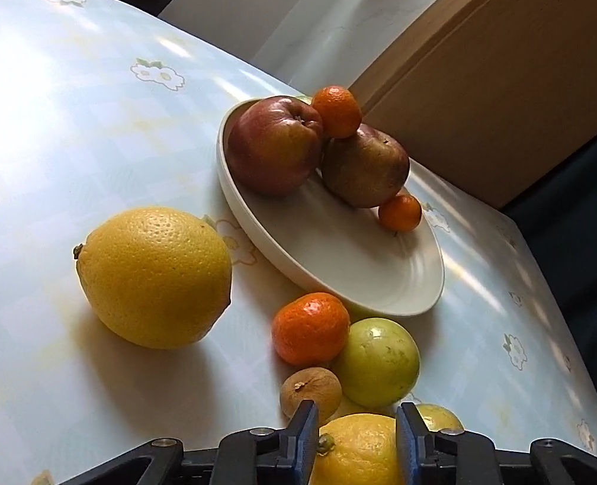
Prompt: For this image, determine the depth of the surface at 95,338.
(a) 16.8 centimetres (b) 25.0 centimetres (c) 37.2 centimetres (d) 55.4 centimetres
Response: (a) 16.8 centimetres

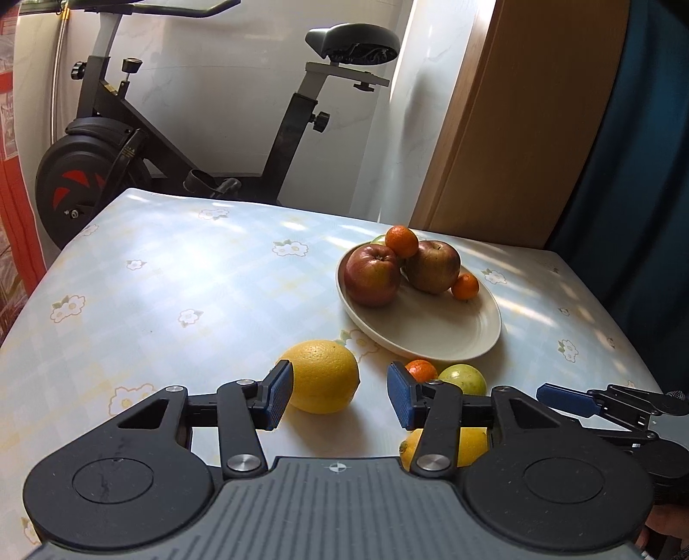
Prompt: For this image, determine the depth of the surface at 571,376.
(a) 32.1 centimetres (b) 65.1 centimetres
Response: (a) 32.1 centimetres

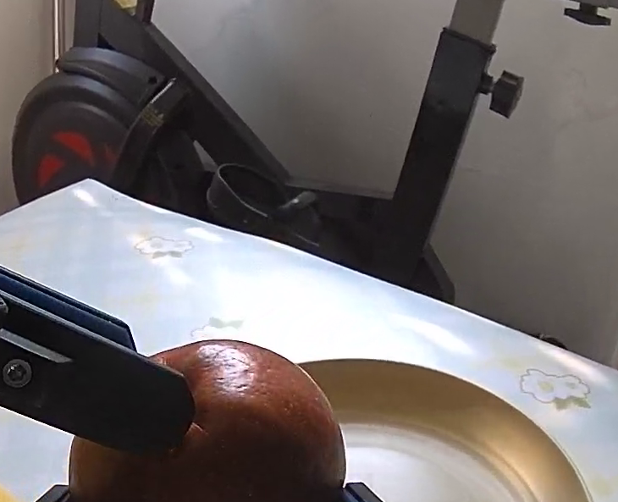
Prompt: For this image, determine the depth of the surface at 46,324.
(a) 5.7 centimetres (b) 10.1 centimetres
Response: (b) 10.1 centimetres

